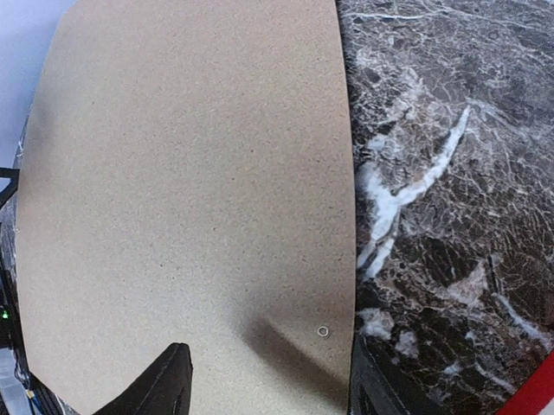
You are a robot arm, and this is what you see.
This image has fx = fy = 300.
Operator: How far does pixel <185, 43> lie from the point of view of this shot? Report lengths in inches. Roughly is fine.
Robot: About 6 inches
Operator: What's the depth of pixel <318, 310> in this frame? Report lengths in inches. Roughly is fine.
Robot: About 4 inches
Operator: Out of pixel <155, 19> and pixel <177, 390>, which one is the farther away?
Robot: Pixel <155, 19>
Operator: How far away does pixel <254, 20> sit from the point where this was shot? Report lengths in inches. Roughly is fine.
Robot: About 5 inches
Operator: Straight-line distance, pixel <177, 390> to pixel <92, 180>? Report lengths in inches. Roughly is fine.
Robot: About 6 inches
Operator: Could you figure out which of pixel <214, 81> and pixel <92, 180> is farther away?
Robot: Pixel <92, 180>
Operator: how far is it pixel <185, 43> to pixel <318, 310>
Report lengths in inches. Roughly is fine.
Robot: About 6 inches
